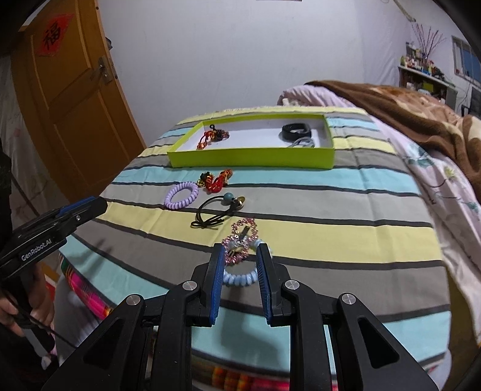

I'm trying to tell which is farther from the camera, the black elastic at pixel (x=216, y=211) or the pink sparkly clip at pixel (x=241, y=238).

The black elastic is deeper.

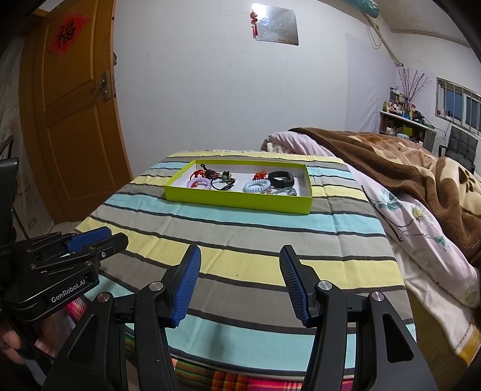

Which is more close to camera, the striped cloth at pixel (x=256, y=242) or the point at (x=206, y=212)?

The nearer one is the striped cloth at pixel (x=256, y=242).

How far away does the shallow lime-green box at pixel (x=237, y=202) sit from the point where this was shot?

That's 323 mm.

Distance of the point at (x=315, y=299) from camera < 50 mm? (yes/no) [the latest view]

no

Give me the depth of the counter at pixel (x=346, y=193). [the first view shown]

Somewhere near 205 mm.

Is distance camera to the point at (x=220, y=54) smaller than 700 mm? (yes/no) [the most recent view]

no

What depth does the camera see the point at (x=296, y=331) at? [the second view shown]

Somewhere near 140 mm.

